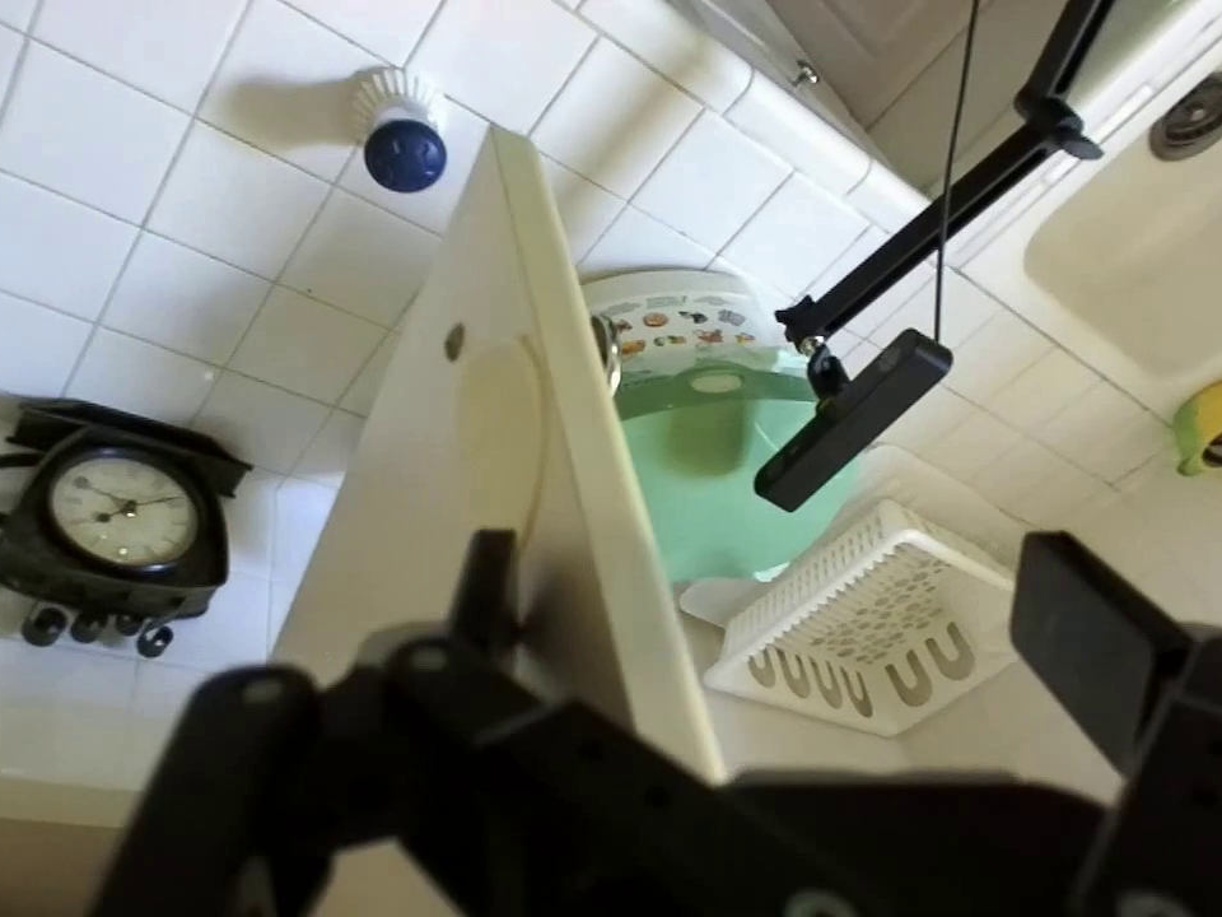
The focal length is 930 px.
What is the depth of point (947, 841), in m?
0.09
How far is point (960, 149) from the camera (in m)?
0.93
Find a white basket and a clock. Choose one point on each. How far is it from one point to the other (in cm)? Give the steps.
White basket: pixel (872, 634), depth ≈ 143.2 cm
Clock: pixel (113, 536), depth ≈ 79.9 cm
Gap in the image plane ≈ 86.1 cm
Depth gap = 143.2 − 79.9 = 63.3 cm
Straight-line distance = √(gap in the image plane² + depth gap²) = √(86.1² + 63.3²) = 106.9 cm
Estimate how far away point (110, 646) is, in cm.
77.8
